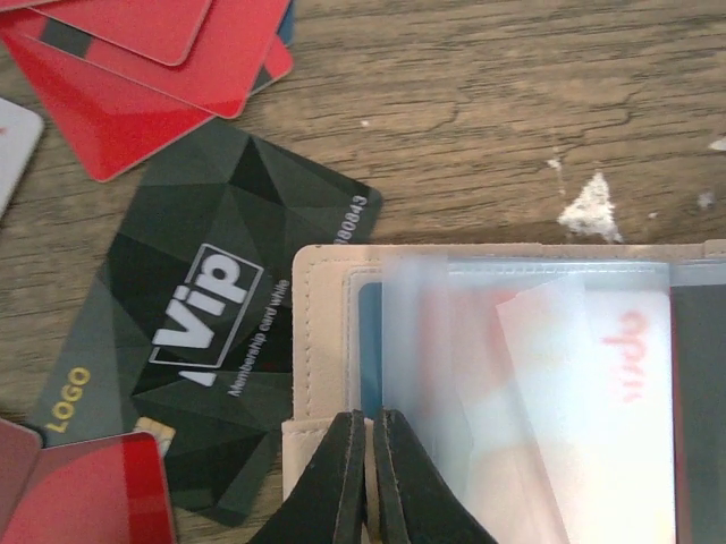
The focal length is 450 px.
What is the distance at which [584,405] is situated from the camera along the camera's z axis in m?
0.094

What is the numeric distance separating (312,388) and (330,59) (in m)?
0.078

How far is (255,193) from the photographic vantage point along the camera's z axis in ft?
0.341

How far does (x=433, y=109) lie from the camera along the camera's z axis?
10.8 cm

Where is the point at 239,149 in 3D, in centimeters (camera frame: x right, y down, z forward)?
(-3.0, -3.0, 10.4)

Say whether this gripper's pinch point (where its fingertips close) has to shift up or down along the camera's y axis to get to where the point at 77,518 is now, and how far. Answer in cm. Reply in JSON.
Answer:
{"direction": "down", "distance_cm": 2.0}

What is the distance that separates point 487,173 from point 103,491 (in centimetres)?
11.6

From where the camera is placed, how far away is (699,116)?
113 mm

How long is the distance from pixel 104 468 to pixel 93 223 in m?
0.056

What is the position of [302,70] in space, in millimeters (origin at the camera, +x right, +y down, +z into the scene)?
(-16, -49, 106)

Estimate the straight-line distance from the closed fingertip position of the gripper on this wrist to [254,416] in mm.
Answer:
28

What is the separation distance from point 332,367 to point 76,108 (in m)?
0.084

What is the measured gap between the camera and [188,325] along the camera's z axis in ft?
0.334

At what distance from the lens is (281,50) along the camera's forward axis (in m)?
0.105

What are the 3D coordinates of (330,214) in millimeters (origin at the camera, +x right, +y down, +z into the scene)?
(-9, -14, 105)

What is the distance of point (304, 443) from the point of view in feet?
0.317

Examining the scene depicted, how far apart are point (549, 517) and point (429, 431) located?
0.105ft

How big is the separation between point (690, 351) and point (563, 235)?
3.8 cm

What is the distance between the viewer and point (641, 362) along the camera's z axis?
0.313ft

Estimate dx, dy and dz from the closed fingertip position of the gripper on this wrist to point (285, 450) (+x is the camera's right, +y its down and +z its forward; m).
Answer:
(-0.019, 0.005, 0.004)

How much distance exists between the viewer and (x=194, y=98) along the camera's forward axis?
0.103 metres

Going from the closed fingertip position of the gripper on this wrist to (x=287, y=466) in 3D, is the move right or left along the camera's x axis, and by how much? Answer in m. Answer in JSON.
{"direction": "left", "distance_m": 0.019}
